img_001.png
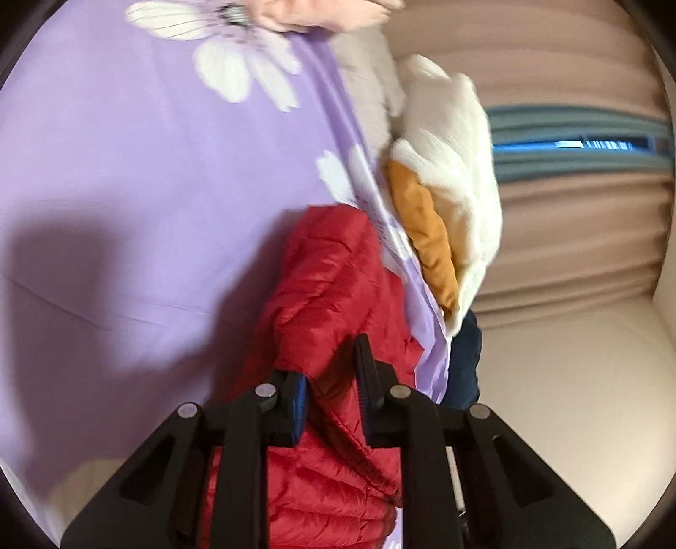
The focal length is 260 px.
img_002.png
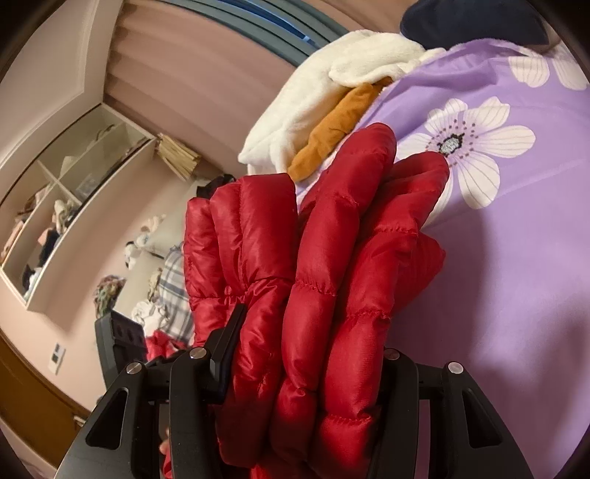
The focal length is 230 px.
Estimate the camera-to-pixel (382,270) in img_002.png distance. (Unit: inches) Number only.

2.8

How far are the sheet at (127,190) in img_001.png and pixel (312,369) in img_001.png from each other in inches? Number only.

4.5

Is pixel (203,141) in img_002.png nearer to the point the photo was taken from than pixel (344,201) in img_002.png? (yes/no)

no

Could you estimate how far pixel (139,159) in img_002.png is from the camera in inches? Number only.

50.3

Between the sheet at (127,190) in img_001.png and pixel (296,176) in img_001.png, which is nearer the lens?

sheet at (127,190) in img_001.png

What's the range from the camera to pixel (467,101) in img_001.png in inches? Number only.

9.7

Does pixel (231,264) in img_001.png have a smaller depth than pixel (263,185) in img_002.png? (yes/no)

no

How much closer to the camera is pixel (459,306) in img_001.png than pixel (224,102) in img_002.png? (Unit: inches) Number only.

26.1

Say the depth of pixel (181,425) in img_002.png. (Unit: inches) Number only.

1.7

